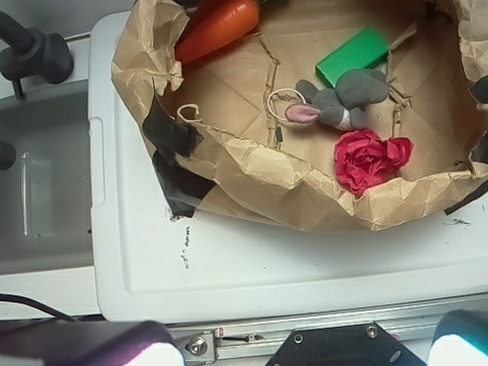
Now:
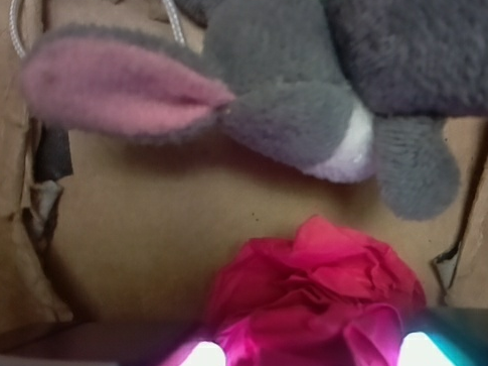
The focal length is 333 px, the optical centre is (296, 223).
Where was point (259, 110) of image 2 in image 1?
[325, 113]
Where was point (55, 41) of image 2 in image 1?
[292, 106]
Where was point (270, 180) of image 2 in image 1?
[331, 136]
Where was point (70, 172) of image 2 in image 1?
[282, 140]
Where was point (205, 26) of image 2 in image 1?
[310, 102]
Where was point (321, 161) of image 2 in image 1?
[339, 122]
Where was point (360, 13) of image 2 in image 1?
[340, 93]
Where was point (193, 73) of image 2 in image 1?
[313, 108]
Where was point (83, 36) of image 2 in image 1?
[296, 105]
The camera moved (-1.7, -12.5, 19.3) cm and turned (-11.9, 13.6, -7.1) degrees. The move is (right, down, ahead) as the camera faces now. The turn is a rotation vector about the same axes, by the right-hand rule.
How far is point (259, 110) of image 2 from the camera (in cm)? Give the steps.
Match in image 1: (325, 113)
Lens distortion: small
With the camera's turn undone = (325, 113) rotated by (11.9, -13.6, 7.1) degrees = (264, 29)
Parallax in y = 29 - 110 = -81 px
Pixels from centre = 29 - 223 = -194 px
Depth = (focal length * move down - pixels from centre * move ahead) / parallax = (333 * (-12.5) - (-194) * 19.3) / (-81) = (-4162.5 - (-3744.2)) / (-81) = -418.3 / (-81) = 5.2 cm
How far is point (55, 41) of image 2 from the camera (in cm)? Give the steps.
Match in image 1: (292, 106)
Lens distortion: too large to triangulate
Estimated depth ≈ 3.9 cm
